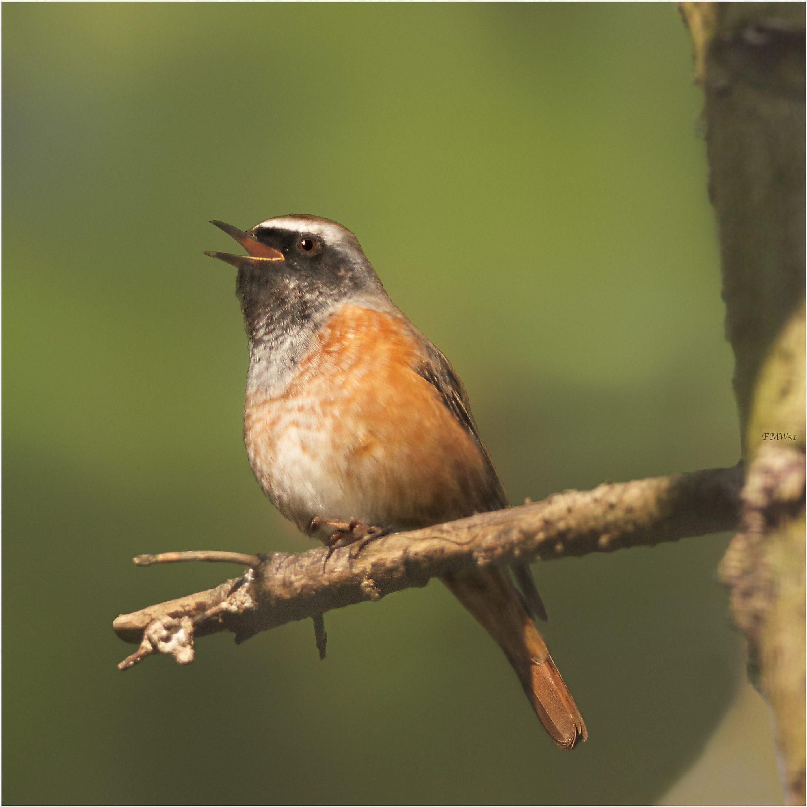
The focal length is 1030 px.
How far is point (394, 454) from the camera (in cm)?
21.8
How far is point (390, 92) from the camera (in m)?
0.282
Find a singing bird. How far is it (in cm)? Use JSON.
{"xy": [374, 428], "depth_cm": 21.9}
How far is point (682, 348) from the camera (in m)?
0.237
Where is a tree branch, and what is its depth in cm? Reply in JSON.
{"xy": [432, 557], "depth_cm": 19.1}
